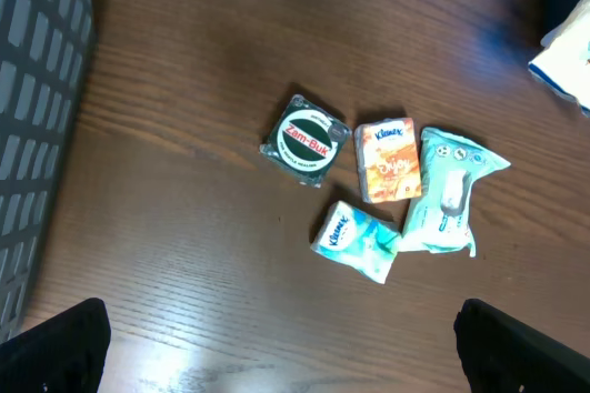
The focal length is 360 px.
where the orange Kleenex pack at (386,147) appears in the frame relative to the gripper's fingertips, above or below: above
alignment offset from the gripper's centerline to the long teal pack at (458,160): 6.6 inches right; 1.9 inches down
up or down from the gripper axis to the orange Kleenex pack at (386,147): down
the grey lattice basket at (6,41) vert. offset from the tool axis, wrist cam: 2.5 inches up
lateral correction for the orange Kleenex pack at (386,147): right
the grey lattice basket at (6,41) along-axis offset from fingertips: 4.7 inches
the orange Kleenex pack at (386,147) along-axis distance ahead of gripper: 9.6 inches
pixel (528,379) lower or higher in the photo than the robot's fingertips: lower
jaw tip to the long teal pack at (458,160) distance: 11.8 inches
